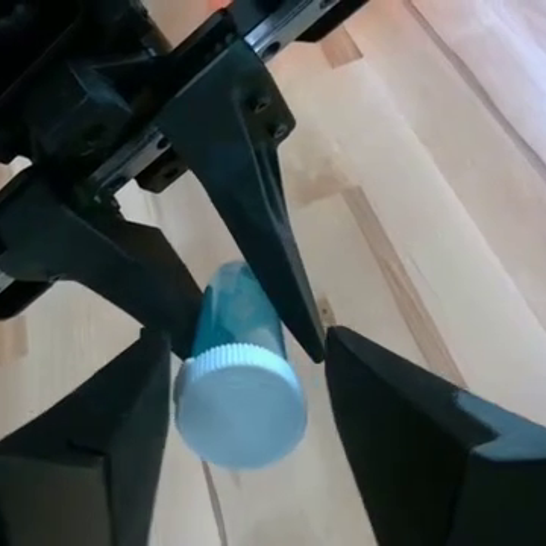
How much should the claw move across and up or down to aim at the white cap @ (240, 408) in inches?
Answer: In its own frame, the gripper should go toward the white cap @ (240, 408) by 0.2 in to the left and 0.1 in down.
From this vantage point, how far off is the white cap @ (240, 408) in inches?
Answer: Measured from the camera, the white cap @ (240, 408) is 3.8 in away.
